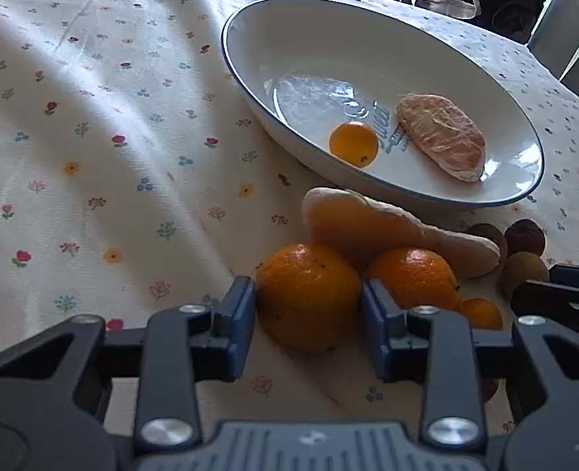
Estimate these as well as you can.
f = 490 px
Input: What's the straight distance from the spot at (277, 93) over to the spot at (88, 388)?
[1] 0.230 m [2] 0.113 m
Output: [1] 0.230 m
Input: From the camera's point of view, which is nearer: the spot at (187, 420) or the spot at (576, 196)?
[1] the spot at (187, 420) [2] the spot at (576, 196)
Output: [1] the spot at (187, 420)
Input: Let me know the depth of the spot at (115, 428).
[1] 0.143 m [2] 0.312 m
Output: [1] 0.143 m
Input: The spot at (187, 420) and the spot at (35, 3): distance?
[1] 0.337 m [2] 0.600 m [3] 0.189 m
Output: [1] 0.337 m
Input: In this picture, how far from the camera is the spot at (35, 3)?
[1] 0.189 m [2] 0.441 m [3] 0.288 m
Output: [3] 0.288 m
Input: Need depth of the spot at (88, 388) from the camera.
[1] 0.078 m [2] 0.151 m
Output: [1] 0.078 m
